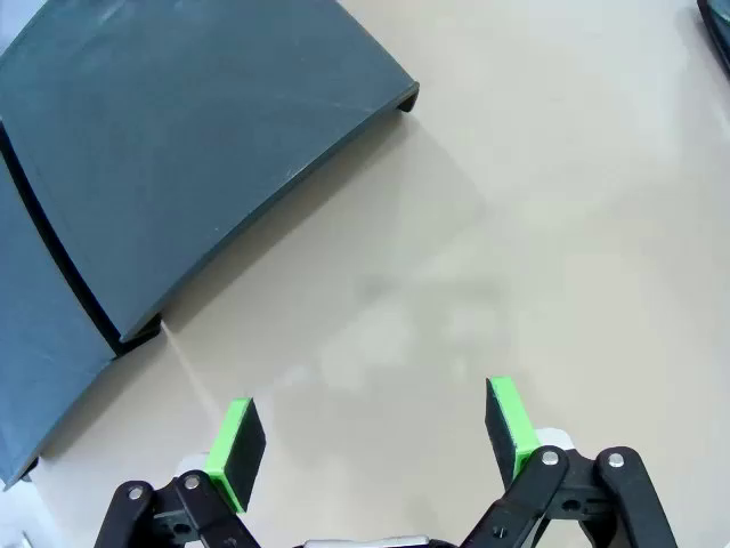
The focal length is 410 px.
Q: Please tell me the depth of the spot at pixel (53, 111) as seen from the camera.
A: 19.3cm.
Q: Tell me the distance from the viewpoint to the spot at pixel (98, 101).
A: 19.4cm.
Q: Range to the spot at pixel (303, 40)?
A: 19.2cm.
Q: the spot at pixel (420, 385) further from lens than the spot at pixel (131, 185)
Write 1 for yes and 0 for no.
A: 1
